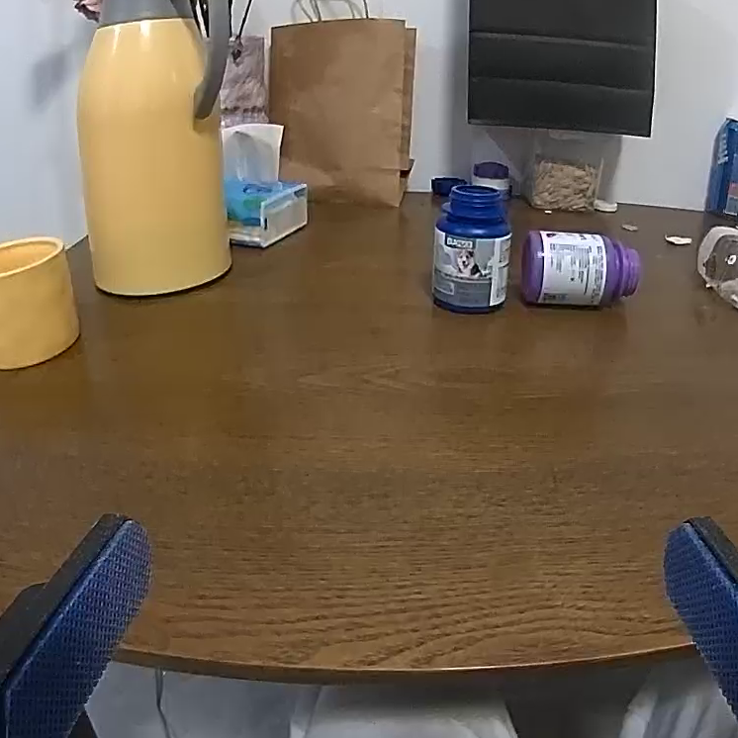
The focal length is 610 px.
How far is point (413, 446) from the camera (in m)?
0.34
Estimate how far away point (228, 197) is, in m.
0.62
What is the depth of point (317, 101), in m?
0.79
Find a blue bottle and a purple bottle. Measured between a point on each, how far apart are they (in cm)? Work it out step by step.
Blue bottle: pixel (470, 253), depth ~ 47.6 cm
Purple bottle: pixel (579, 270), depth ~ 48.7 cm
Difference in the image plane ~ 9.3 cm
Depth difference = 48.7 - 47.6 = 1.1 cm
Total distance = sqrt(difference in the image plane**2 + depth difference**2) = sqrt(9.3**2 + 1.1**2) = 9.4 cm
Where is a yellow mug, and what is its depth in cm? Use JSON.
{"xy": [15, 303], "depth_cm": 37.5}
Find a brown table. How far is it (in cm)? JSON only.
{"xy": [411, 466], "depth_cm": 32.1}
